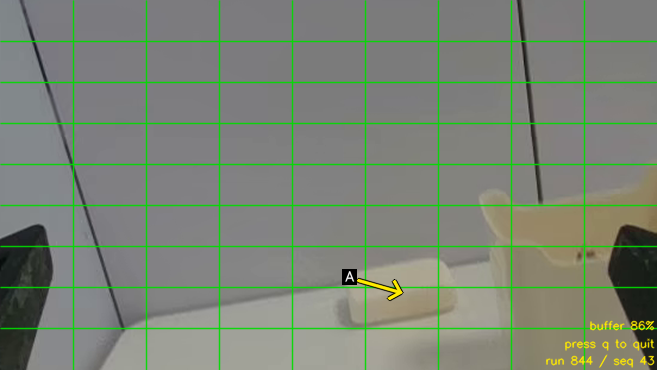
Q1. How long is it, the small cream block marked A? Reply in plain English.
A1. Physically, the small cream block marked A is about 8.8 cm in length.

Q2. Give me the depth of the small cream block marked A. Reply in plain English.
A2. The small cream block marked A has a depth from the camera of 62.2 cm.

